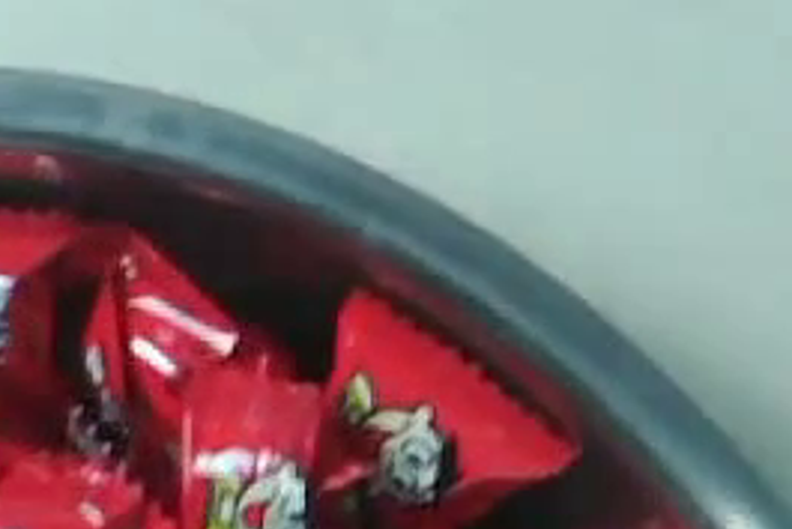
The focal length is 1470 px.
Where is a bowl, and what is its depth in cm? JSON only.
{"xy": [291, 222], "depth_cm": 16.2}
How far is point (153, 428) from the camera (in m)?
0.177
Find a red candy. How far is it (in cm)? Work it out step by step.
Pixel: (449, 443)
Endpoints: (379, 494), (470, 365)
Size in pixels = √((470 - 379)² + (494 - 365)²) = 158 px
True size ≈ 1.9 cm
Distance = focal length × true size / size in pixels = 1470 × 1.9 / 158 = 17.7 cm
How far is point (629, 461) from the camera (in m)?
0.157
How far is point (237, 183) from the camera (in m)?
0.162
